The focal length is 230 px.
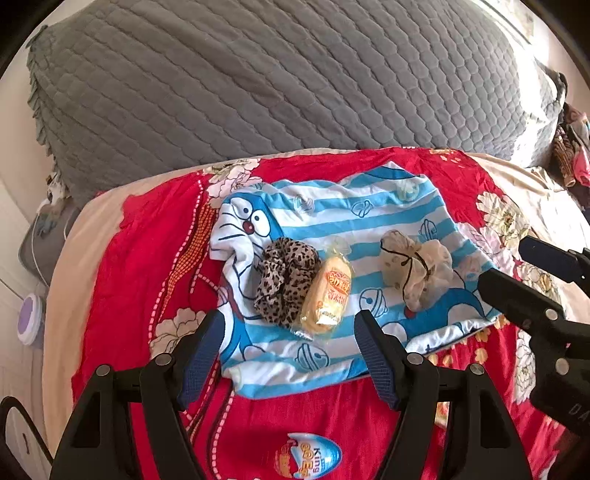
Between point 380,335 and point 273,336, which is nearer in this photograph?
point 380,335

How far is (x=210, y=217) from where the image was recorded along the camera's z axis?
324 millimetres

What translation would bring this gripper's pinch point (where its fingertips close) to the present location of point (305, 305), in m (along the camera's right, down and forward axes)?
(0.013, 0.016, 0.087)

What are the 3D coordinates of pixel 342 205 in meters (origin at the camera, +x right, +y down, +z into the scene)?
(0.069, -0.066, 0.306)

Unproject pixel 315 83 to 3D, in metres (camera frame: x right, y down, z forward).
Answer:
(0.047, -0.350, 0.374)

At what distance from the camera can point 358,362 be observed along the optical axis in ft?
0.577

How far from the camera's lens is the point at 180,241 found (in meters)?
0.301

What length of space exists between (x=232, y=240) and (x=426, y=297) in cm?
23.0

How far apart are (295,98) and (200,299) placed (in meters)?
0.414

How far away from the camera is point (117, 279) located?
25.9 cm

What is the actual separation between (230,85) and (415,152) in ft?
1.362

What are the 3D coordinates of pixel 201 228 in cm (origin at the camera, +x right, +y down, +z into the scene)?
(-13.1, -3.5, 31.2)

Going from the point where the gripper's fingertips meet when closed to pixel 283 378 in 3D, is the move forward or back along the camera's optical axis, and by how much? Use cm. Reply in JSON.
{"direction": "forward", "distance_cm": 4.1}

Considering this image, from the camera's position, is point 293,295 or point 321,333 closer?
point 321,333

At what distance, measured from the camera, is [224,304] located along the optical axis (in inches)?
8.20

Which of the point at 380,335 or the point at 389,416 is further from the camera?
the point at 389,416

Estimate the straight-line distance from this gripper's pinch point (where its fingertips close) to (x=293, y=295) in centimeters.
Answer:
11.0

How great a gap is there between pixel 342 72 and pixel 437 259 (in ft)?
1.362

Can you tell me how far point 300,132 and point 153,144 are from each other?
0.331 meters

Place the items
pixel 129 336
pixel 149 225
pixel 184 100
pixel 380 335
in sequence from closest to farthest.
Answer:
1. pixel 380 335
2. pixel 129 336
3. pixel 149 225
4. pixel 184 100

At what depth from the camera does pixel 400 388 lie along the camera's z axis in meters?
0.062

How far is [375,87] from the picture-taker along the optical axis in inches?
15.24

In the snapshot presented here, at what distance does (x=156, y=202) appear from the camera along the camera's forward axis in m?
0.347

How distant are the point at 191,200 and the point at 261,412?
322 mm

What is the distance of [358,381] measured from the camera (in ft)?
0.667

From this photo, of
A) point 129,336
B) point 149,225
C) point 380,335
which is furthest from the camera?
point 149,225

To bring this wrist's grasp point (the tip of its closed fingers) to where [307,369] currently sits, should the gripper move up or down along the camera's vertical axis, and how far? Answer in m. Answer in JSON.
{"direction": "down", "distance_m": 0.072}
